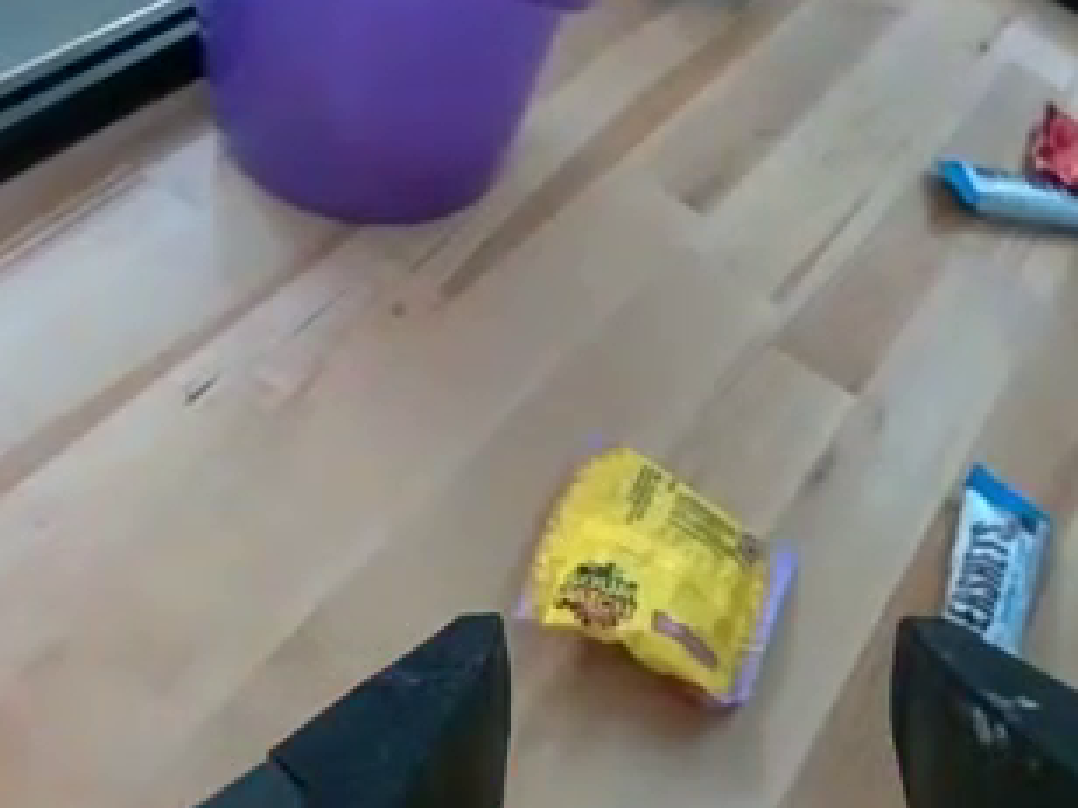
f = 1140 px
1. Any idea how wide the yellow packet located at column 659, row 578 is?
7.2 cm
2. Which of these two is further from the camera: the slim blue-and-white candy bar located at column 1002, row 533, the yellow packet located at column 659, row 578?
the slim blue-and-white candy bar
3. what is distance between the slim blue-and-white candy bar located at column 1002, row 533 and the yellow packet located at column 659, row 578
12.6 cm
